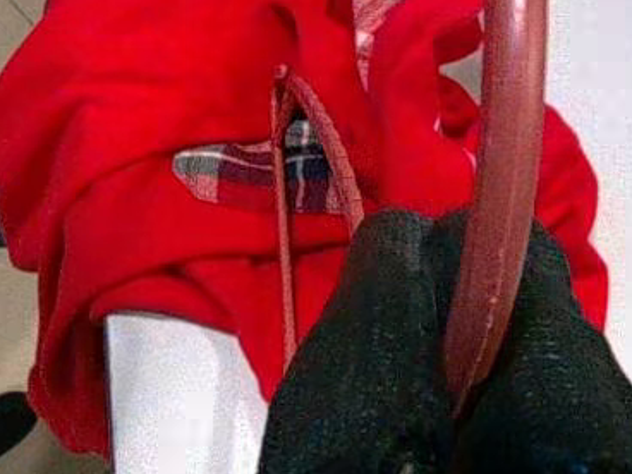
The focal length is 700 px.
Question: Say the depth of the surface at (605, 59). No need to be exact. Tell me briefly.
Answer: From the lens, the surface at (605, 59) is about 15 in away.

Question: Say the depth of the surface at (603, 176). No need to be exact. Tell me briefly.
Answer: From the lens, the surface at (603, 176) is about 13 in away.

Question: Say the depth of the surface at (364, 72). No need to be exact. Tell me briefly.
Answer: From the lens, the surface at (364, 72) is about 12 in away.

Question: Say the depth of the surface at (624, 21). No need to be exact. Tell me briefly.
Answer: From the lens, the surface at (624, 21) is about 16 in away.

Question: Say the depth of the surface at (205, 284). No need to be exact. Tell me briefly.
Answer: From the lens, the surface at (205, 284) is about 10 in away.

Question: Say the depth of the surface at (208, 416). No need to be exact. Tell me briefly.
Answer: From the lens, the surface at (208, 416) is about 10 in away.

